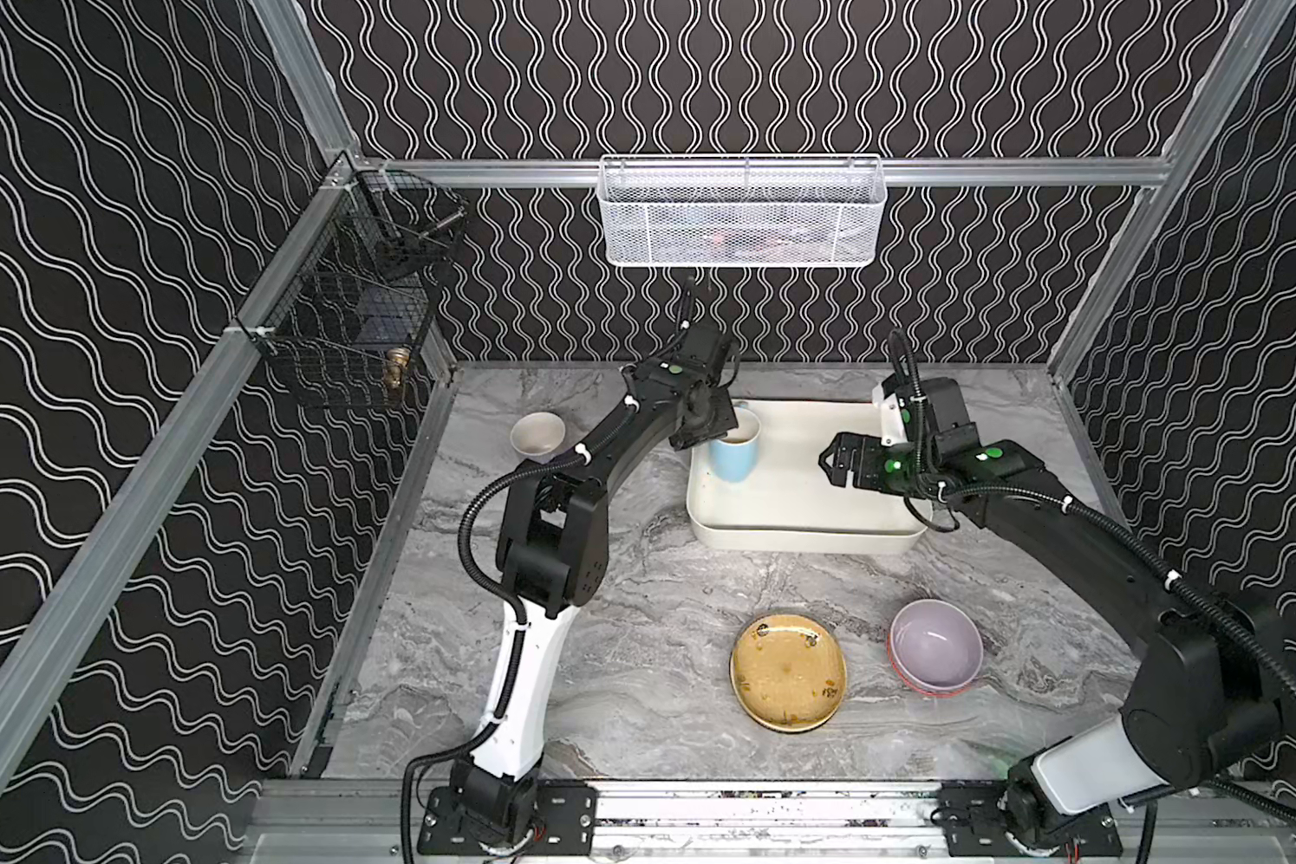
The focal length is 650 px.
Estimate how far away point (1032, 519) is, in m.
0.553
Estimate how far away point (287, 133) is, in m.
0.828
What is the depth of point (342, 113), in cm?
89.2
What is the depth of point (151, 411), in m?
0.619
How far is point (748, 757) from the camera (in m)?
0.805
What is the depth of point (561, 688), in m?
0.858
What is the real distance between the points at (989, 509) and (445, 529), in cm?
79.3
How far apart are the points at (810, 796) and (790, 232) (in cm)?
76.7
